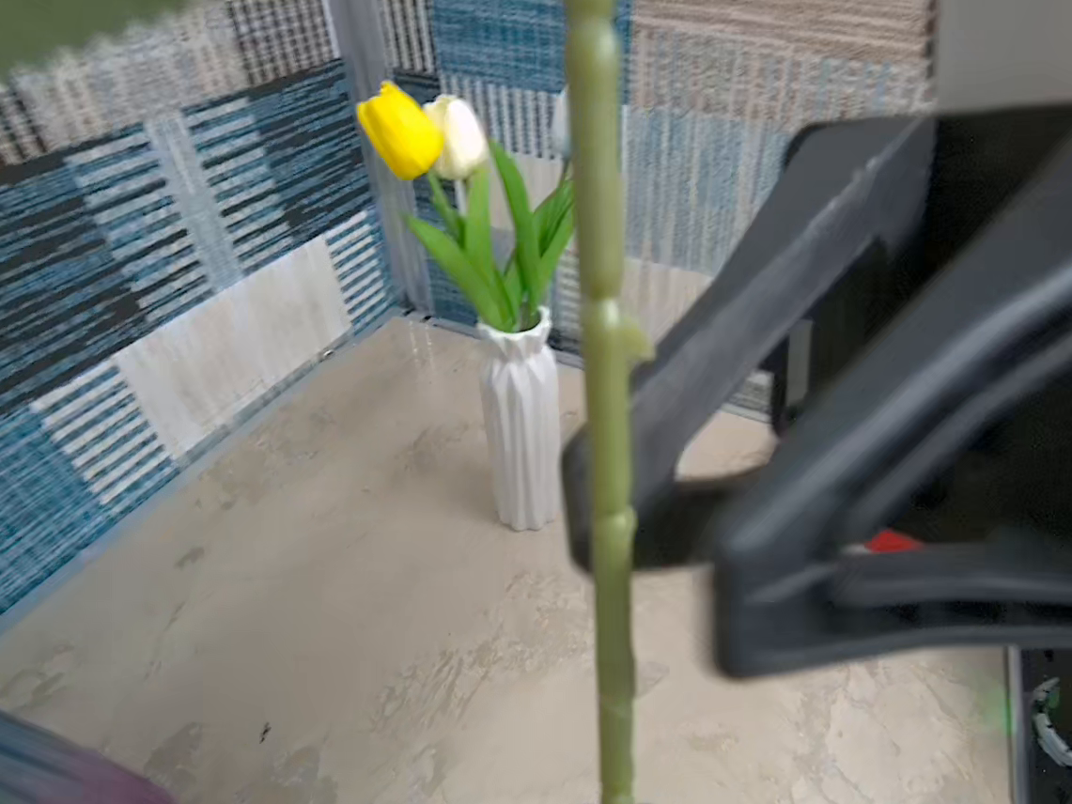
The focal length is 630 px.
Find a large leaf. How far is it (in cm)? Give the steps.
Location: (438, 242)
Endpoints: (421, 218), (509, 329)
Span in pixels = √((509 - 421)² + (329 - 218)²) = 142 px
Real span ≈ 8.8 cm
Distance from the camera = focal length · real span / span in pixels = 630 · 8.8 / 142 = 39.0 cm
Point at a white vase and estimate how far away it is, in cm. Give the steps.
Location: (519, 383)
Endpoints: (485, 421), (559, 417)
Span in pixels = √((559 - 485)² + (421 - 417)²) = 74 px
Real span ≈ 5.6 cm
Distance from the camera = focal length · real span / span in pixels = 630 · 5.6 / 74 = 47.7 cm
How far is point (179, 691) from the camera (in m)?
0.443
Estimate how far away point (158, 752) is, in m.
0.413
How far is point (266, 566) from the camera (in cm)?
51.9
